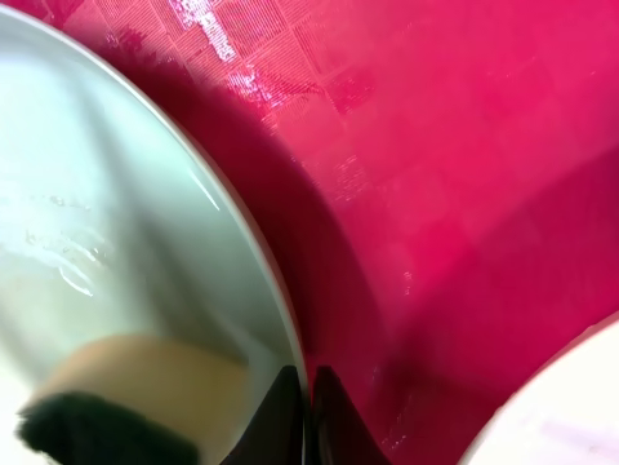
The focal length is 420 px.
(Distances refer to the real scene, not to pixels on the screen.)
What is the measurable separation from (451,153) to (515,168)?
1.2 centimetres

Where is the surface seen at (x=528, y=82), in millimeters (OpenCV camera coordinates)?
(40, -27, 76)

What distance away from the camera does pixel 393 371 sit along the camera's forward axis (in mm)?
98

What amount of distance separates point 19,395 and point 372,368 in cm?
12.2

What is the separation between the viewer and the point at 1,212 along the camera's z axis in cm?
11.9

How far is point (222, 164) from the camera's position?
3.82 inches

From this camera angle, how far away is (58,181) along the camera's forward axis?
11.0 cm

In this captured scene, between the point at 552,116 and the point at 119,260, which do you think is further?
the point at 119,260

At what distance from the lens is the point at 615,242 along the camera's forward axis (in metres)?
0.078

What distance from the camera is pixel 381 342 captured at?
0.097 metres

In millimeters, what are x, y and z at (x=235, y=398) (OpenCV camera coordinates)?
(-19, 42, 105)

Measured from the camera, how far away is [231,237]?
0.098 m

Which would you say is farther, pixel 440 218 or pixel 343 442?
pixel 440 218

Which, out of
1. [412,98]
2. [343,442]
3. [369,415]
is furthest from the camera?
[369,415]

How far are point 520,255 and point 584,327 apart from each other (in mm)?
19

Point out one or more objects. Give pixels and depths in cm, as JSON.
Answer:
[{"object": "plate", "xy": [52, 168], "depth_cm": 10.9}]

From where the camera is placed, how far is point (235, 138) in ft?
0.310

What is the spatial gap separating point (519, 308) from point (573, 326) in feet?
0.035
